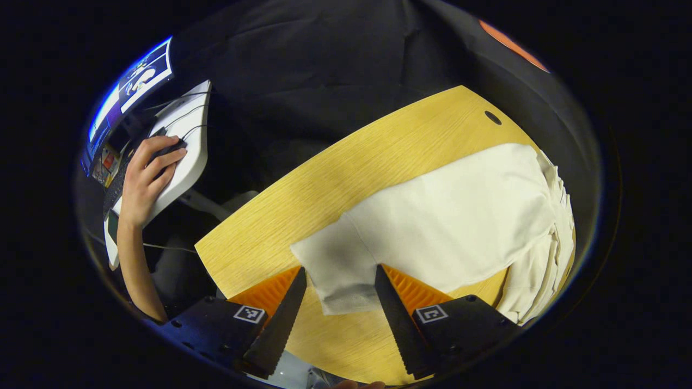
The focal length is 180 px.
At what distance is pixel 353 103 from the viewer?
63.0cm

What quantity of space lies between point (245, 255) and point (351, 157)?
0.172 metres

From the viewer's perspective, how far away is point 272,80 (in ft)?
1.570

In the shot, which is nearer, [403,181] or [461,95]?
[403,181]

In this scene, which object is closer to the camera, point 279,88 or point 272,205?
point 272,205

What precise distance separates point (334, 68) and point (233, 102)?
43.5 centimetres

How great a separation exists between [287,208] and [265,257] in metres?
0.062

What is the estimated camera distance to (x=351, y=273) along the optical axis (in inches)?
5.75

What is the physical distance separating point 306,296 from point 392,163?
0.189m

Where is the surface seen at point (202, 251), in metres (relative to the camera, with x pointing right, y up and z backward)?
(-0.169, -0.074, -0.142)

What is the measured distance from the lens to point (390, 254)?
0.506 feet

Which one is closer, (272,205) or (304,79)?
(272,205)

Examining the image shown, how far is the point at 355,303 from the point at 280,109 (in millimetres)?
764

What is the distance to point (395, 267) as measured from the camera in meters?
0.149

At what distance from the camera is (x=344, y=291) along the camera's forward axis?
0.138m

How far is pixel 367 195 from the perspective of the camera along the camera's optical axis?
0.593 feet

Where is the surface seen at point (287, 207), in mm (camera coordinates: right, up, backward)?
(-61, -14, -172)

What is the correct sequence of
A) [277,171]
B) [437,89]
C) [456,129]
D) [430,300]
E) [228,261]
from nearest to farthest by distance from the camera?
[430,300], [228,261], [456,129], [437,89], [277,171]

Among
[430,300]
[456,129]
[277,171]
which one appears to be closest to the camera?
[430,300]

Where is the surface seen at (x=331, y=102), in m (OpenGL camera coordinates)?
(-0.059, 0.427, -0.617)

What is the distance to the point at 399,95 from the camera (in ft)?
1.941

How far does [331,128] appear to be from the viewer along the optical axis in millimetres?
745

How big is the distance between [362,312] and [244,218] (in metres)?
0.163
